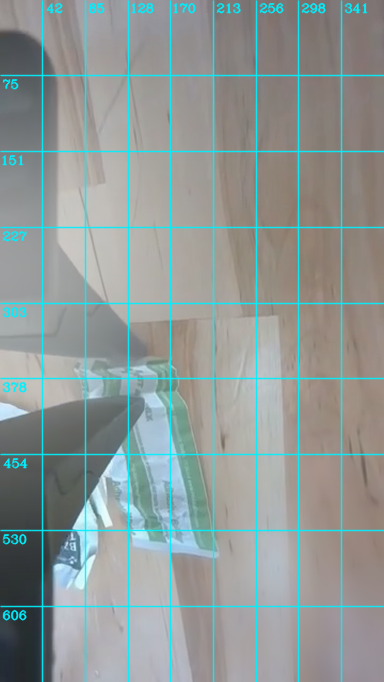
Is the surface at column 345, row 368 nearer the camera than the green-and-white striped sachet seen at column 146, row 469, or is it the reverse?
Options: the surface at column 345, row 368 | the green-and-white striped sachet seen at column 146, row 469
the surface at column 345, row 368
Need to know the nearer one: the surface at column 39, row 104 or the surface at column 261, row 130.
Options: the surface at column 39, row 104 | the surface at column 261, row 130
the surface at column 39, row 104
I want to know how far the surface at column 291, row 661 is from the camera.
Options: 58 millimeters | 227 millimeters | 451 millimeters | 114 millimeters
114 millimeters
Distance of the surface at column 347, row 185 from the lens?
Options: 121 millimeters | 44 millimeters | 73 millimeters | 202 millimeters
73 millimeters
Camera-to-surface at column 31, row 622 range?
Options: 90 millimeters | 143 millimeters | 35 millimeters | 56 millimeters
35 millimeters
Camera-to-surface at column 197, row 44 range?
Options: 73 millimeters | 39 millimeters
73 millimeters
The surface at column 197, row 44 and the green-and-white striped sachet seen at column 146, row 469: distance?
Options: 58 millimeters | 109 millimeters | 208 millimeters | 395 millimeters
109 millimeters
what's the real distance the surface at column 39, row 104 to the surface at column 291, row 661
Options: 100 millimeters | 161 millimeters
161 millimeters
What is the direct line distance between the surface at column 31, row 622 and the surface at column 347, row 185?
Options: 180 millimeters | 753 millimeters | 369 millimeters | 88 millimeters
88 millimeters
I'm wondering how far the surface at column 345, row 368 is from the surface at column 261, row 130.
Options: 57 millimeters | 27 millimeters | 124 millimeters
57 millimeters
